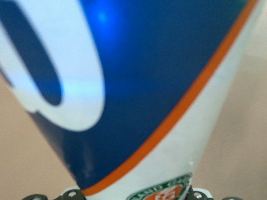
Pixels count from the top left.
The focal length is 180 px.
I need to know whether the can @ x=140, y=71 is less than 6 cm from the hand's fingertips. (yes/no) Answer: no
